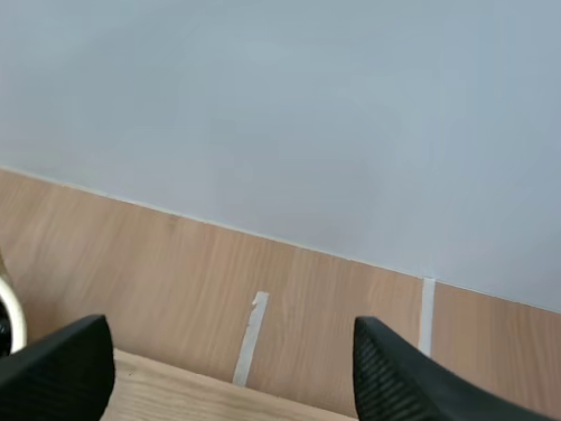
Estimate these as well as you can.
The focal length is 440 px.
Seen from the camera, the spot at column 161, row 199 lies at a depth of 440 mm.
Between the spot at column 188, row 125 and the spot at column 121, row 259, the greater distance from the camera belongs to the spot at column 121, row 259.
The distance separating the spot at column 3, row 17 and the spot at column 384, row 106 is roughly 246 mm.
Relative to the camera, the spot at column 290, row 377 sits at a depth of 389 mm.
